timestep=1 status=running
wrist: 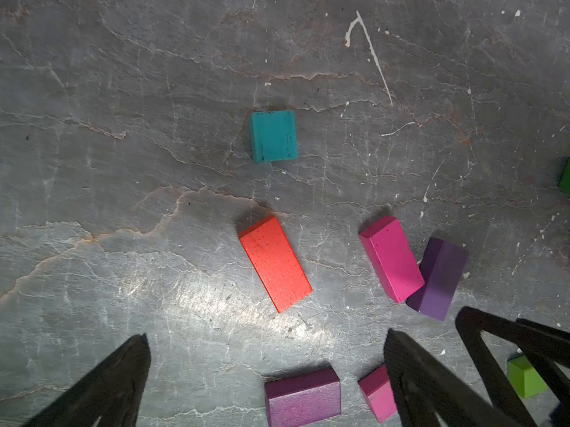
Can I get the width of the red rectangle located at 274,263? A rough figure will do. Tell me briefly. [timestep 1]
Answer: Just about 0.03 meters.
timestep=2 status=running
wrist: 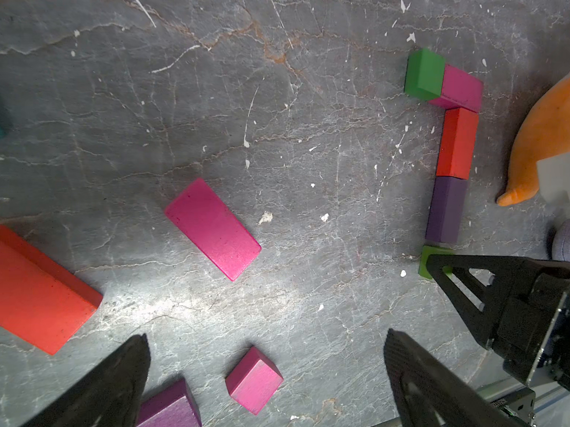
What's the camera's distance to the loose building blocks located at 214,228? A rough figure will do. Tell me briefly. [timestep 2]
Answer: Around 0.15 meters.
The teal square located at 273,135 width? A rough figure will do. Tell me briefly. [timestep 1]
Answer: roughly 0.03 meters
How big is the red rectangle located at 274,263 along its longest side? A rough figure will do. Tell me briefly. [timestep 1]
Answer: Roughly 0.06 meters.
